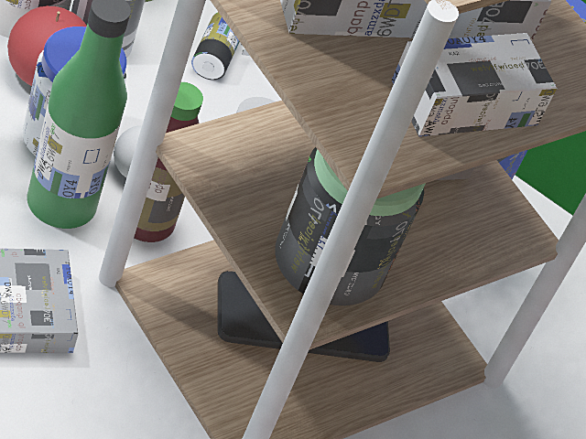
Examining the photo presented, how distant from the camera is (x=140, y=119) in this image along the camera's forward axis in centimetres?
168.1

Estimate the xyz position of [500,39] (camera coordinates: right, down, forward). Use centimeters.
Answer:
(14.0, -12.2, 127.9)

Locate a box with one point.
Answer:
(483, 86)

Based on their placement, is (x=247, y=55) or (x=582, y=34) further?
(x=247, y=55)

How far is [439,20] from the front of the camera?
3.532 feet

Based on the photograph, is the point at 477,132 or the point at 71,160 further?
the point at 71,160

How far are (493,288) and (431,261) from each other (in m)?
0.252

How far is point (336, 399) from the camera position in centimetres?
153.1

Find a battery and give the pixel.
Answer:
[215,49]

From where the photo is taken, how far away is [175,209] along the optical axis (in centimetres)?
157.2

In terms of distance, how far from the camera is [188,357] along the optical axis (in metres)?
1.520

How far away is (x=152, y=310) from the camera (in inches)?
60.64

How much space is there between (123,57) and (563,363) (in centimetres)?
45.8

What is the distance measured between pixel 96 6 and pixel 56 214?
217 millimetres

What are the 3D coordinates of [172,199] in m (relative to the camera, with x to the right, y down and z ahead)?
(-0.099, -0.016, 1.556)

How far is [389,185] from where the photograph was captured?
1.222 m

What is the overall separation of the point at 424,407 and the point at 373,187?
1.360ft

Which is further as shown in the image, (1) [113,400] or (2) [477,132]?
(1) [113,400]

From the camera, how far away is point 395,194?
4.233 feet
